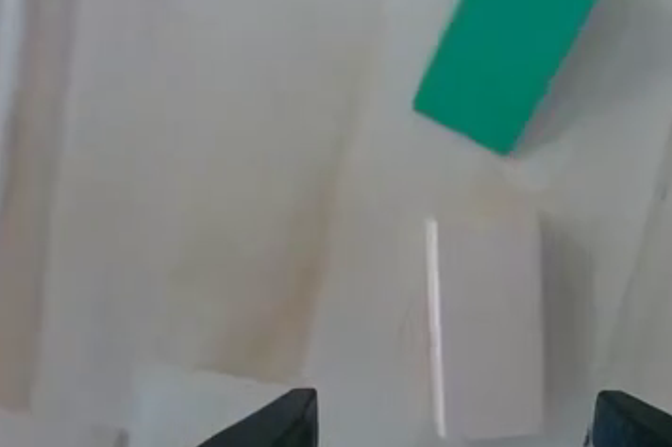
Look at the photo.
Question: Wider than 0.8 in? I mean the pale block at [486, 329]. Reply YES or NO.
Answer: YES

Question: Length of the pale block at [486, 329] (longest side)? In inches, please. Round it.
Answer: It's about 3 in long.

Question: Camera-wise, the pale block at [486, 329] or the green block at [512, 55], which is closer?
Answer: It's the green block.

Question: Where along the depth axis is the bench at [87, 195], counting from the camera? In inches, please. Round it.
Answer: The depth is 7 in.

